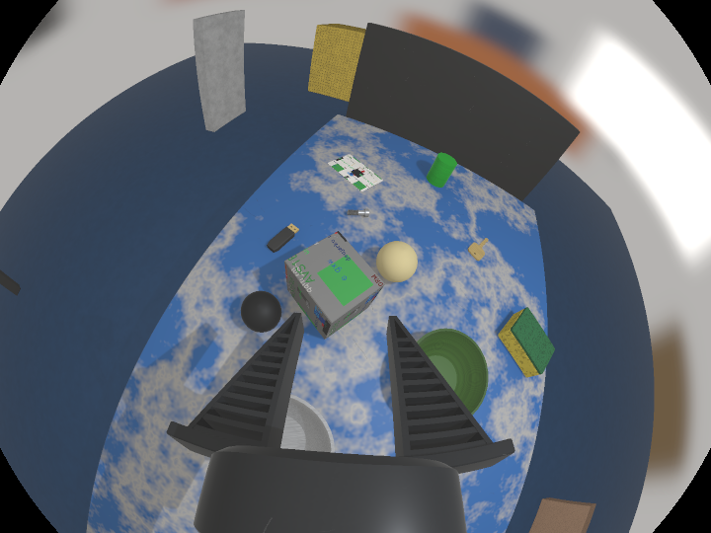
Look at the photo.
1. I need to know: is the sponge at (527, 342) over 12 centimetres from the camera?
Yes
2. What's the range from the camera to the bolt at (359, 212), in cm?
Somewhere near 34.4 centimetres.
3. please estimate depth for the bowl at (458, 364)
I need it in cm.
It's 26.5 centimetres away.
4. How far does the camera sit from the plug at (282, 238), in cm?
I'd say 30.0 centimetres.
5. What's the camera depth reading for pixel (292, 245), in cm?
About 30.8 centimetres.
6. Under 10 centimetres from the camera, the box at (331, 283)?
No
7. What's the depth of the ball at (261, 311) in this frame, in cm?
The camera is 21.8 centimetres from the ball at (261, 311).
